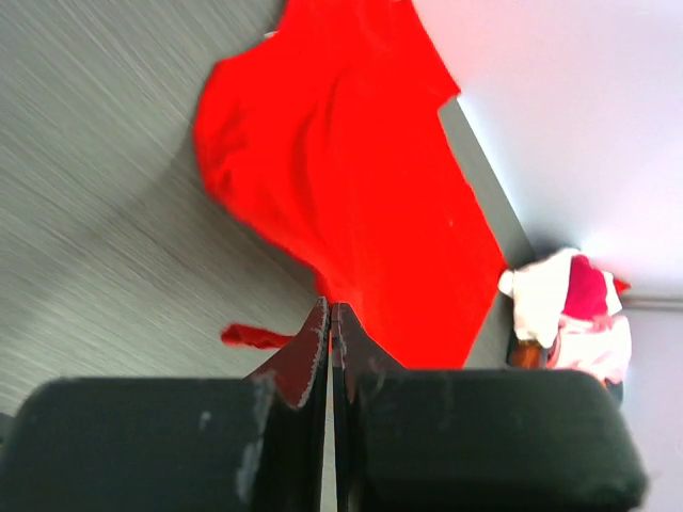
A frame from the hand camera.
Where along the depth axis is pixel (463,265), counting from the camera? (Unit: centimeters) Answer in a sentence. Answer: The camera is separated from pixel (463,265) by 73.6 centimeters.
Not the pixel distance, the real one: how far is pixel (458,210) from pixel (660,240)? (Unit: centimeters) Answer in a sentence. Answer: The real-world distance between pixel (458,210) and pixel (660,240) is approximately 44.1 centimeters.
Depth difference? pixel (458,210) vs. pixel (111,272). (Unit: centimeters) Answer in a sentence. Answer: Measured from the camera, pixel (458,210) sits behind pixel (111,272) by 39.0 centimeters.
